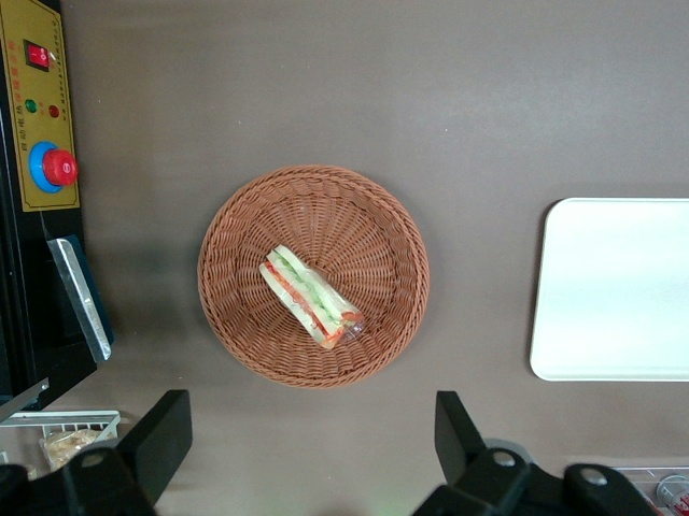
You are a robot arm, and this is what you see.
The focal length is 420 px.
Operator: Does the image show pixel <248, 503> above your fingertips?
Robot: No
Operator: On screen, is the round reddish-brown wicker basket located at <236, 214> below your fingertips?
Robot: No
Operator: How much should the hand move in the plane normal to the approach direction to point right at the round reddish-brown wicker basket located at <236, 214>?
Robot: 12.4 cm to the left, then 5.3 cm up
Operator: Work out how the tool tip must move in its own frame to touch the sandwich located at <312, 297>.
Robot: 2.7 cm to the left, then 4.2 cm down, then 32.6 cm forward
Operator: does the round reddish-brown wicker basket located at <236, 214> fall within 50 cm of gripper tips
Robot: Yes
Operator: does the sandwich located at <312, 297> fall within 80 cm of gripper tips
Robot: Yes
